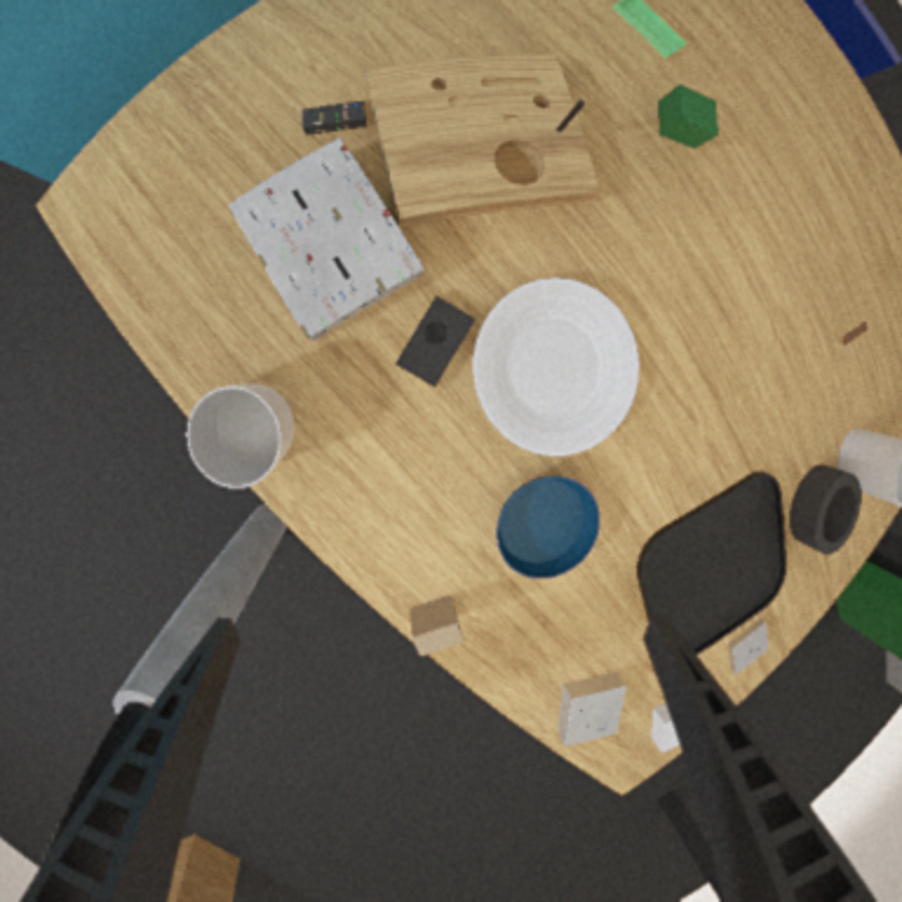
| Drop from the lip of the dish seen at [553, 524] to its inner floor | 2.0 centimetres |
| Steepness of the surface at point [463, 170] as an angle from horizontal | 0° |
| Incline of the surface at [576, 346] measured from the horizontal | 1° |
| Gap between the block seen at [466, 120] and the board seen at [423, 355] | 6.4 centimetres |
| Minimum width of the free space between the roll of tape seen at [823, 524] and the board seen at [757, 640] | 11.4 centimetres |
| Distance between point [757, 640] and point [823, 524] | 17.9 centimetres |
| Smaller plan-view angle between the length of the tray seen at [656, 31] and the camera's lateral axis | 45° |
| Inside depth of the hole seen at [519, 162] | 2.7 centimetres |
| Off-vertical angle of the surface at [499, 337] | 63° |
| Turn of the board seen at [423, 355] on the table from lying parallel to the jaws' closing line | 59° |
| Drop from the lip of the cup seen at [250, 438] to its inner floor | 5.5 centimetres |
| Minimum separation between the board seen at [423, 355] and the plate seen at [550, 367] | 0.9 centimetres |
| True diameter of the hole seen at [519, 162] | 4.3 centimetres |
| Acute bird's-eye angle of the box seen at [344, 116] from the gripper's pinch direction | 6° |
